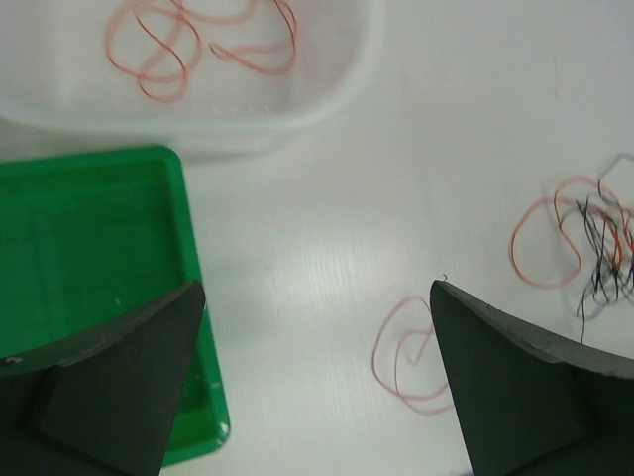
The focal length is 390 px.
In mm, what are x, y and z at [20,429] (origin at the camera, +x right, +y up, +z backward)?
(-45, -29, -62)

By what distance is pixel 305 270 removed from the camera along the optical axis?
0.401 metres

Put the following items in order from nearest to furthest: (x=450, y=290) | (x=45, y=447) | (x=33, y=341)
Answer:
(x=45, y=447), (x=450, y=290), (x=33, y=341)

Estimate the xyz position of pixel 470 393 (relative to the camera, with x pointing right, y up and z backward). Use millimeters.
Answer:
(47, -42, -110)

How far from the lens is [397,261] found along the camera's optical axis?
425 millimetres

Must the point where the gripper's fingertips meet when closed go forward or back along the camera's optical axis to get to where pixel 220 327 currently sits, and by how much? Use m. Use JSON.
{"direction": "forward", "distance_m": 0.228}

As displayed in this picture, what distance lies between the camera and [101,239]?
0.357 metres

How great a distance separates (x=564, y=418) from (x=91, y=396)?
9.0 cm

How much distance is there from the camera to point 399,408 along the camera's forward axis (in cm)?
41.2

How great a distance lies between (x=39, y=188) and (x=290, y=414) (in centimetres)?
30.6

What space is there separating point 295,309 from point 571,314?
348 mm

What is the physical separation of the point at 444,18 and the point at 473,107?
0.116 metres

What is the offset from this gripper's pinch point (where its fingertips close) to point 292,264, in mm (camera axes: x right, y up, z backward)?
(-13, -1, -249)

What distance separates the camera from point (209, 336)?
31.9 cm

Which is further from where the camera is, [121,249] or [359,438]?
[359,438]

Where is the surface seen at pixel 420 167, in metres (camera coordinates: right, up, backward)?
(0.131, 0.091, -0.443)

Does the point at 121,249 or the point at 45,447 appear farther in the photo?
the point at 121,249

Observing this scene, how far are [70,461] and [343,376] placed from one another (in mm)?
348

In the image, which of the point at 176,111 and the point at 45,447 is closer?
the point at 45,447

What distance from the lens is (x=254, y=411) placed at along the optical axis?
379 mm

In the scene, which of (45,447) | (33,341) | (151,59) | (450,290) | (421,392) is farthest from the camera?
(421,392)

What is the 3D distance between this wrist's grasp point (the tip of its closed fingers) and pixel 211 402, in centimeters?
21.1

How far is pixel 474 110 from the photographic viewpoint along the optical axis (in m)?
0.468

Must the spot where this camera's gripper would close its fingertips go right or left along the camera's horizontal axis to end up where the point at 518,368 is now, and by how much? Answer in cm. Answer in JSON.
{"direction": "right", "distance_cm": 4.8}

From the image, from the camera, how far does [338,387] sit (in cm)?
39.9

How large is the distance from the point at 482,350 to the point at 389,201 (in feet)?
1.119

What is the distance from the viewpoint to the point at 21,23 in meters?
0.341
